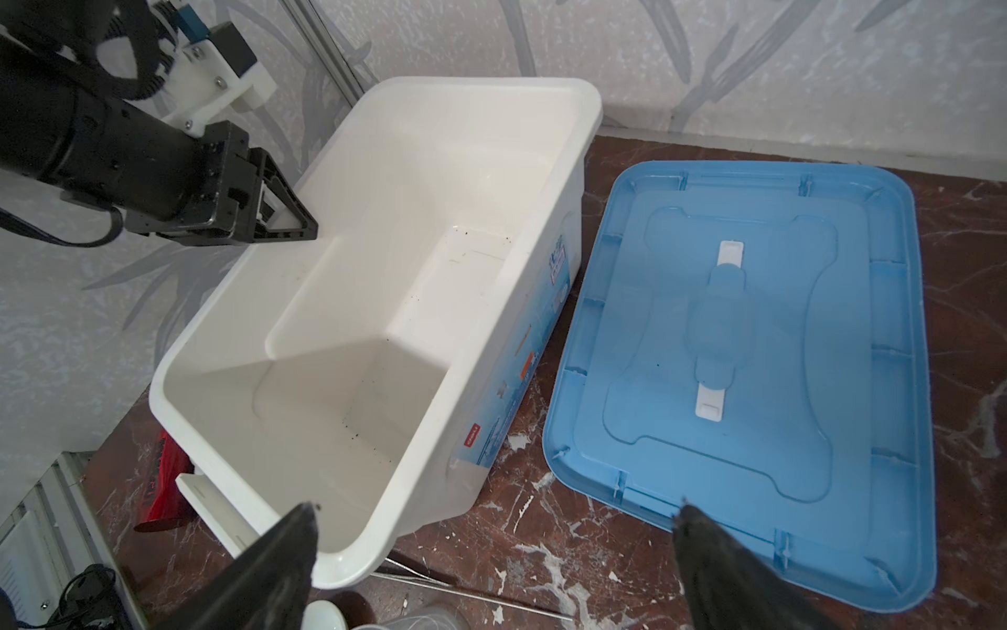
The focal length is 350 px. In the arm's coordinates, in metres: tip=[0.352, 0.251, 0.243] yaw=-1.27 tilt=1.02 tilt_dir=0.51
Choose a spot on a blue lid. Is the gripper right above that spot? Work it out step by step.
Blue lid: at (736, 354)
Going straight down, the gripper lands at: (579, 527)
Offset right in the image ~ 0.148 m
Offset up in the image ~ 0.119 m
Image right, in the arm's axes = (cos(yaw), sin(yaw)) = (cos(-1.27), sin(-1.27)) = (0.296, -0.955)
Image up, in the arm's axes = (-sin(yaw), cos(yaw)) = (0.955, 0.296)
Move = offset right * image right + offset up * image up = 0.148 * (0.296, -0.955) + 0.119 * (0.955, 0.296) = (0.157, -0.106) m
Target = tip + move = (0.352, 0.251) + (0.157, -0.106) = (0.509, 0.145) m
Distance to move = sqrt(0.157**2 + (-0.106)**2) = 0.189 m
Lined up (within 0.02 m)? 0.189 >= 0.02, so no
